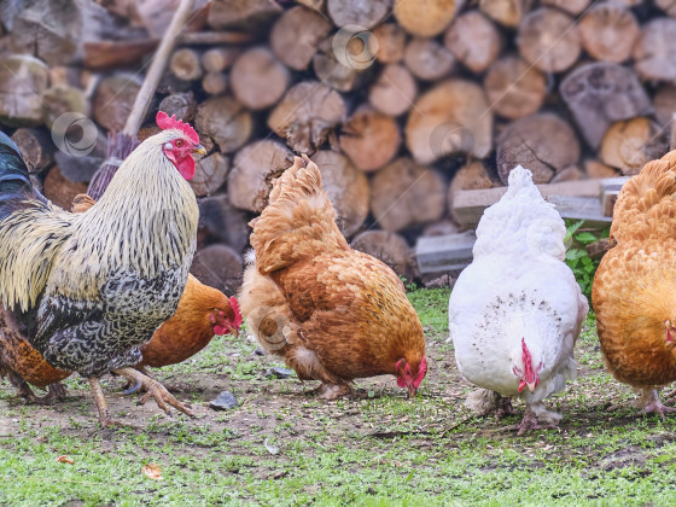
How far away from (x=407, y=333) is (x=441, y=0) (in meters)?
3.54

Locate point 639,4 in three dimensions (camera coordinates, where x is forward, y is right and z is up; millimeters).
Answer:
(7218, 2554, 2114)

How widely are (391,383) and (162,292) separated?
2.03 m

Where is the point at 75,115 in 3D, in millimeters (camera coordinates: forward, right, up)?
(7579, -2340, 1232)

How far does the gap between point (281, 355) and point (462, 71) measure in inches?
130

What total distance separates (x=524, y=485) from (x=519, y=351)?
0.72 metres

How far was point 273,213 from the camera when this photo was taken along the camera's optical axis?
548cm

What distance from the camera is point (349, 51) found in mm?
7445

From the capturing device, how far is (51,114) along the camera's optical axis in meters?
7.60

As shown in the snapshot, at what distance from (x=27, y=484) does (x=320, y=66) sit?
4861 millimetres

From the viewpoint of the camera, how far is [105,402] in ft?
15.3

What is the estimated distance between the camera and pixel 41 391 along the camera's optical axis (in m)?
5.40

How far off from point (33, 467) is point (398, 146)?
4.75 m

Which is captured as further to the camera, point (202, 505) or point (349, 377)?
point (349, 377)

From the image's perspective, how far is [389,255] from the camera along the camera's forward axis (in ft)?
27.0

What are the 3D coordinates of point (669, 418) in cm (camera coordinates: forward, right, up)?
(443, 173, -86)

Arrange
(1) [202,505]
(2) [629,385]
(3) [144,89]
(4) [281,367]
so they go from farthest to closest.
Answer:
(3) [144,89] > (4) [281,367] > (2) [629,385] > (1) [202,505]

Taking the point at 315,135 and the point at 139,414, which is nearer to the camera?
the point at 139,414

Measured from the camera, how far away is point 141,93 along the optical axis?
7.44m

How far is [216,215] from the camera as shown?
7.97 m

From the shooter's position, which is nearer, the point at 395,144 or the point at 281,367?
the point at 281,367

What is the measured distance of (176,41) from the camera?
7.46m

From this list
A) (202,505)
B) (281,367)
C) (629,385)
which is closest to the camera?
(202,505)
